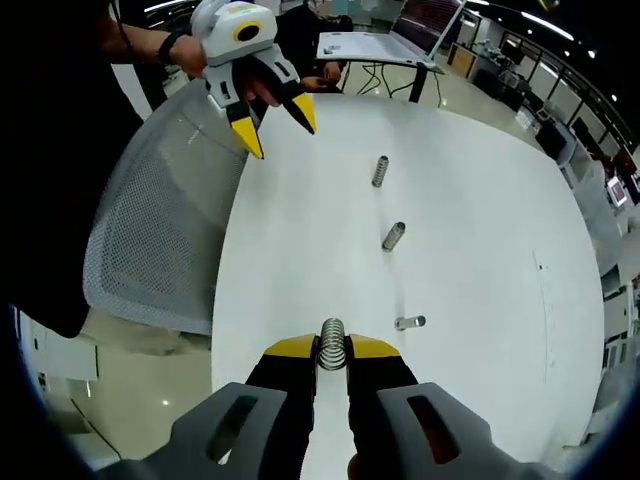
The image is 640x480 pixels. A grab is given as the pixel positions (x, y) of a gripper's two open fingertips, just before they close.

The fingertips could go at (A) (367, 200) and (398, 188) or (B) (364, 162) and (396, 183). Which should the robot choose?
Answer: B

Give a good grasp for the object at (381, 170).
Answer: [[365, 179], [392, 166]]

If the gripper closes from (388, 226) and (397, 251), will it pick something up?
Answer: Yes

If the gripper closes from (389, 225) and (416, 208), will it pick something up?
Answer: No

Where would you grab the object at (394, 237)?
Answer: [[380, 230], [404, 246]]

